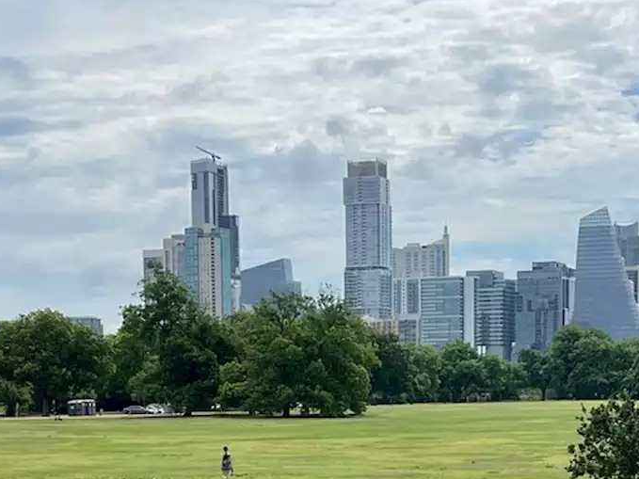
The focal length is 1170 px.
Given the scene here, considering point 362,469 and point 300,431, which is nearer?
point 362,469

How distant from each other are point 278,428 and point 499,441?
908 inches

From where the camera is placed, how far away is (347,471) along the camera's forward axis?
38.5 m

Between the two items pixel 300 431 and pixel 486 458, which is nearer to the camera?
pixel 486 458

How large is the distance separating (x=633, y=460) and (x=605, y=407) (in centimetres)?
109

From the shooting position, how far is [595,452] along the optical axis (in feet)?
43.9

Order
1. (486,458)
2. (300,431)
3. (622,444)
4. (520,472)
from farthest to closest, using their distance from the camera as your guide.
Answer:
1. (300,431)
2. (486,458)
3. (520,472)
4. (622,444)

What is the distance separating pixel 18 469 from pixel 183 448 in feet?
41.5

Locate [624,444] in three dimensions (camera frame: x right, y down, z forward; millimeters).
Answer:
(3170, 2143, 12483)

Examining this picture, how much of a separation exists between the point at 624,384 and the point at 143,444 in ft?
150

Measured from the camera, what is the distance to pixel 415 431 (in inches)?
2663

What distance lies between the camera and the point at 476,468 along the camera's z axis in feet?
128

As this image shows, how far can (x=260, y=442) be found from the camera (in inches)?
2245

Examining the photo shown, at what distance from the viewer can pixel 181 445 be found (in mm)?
54900

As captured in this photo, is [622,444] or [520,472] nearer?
[622,444]

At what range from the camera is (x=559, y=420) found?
81.1 metres

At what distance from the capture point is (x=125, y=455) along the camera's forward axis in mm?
47661

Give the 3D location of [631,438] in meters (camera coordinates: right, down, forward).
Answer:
(3.22, 2.06, 12.40)

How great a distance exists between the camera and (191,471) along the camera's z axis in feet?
128

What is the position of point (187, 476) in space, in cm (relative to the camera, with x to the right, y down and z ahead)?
(-417, 752, 3671)

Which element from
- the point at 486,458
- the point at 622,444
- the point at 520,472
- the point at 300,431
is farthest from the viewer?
the point at 300,431

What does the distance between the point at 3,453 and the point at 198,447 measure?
8.81m

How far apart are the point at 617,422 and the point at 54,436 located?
189 feet
